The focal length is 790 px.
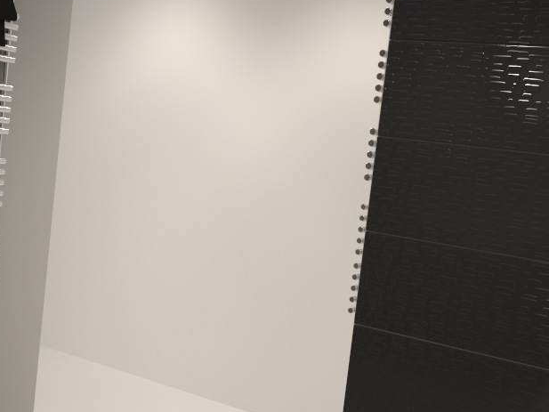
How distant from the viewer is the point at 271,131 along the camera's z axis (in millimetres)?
3883

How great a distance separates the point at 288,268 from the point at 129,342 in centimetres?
111

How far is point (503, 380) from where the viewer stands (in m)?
2.10

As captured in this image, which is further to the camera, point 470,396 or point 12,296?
point 12,296

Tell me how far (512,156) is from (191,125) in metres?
2.33

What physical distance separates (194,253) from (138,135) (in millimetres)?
733

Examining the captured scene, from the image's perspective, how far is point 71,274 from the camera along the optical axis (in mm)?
4604

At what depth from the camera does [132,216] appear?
4.36 m

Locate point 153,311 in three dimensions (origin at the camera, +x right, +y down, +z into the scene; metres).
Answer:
(-0.65, 0.57, 4.28)

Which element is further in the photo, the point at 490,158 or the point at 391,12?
the point at 391,12

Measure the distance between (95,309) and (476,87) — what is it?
2.98 meters

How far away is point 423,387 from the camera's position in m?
2.22

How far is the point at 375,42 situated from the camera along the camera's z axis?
11.8ft

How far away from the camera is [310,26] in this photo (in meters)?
3.76

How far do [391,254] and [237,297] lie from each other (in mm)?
1835

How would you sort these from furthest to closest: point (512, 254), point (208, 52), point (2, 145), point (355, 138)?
1. point (208, 52)
2. point (355, 138)
3. point (2, 145)
4. point (512, 254)

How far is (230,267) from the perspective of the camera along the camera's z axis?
158 inches

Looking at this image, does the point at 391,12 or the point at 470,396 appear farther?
the point at 391,12

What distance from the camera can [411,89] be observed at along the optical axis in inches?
88.0

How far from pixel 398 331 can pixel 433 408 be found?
9.3 inches

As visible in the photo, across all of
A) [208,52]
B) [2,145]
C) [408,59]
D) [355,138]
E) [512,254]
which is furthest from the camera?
[208,52]

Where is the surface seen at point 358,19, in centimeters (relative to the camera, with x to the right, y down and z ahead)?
(39, -86, 363)

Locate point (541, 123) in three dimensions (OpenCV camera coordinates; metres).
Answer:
(0.70, -0.22, 2.04)
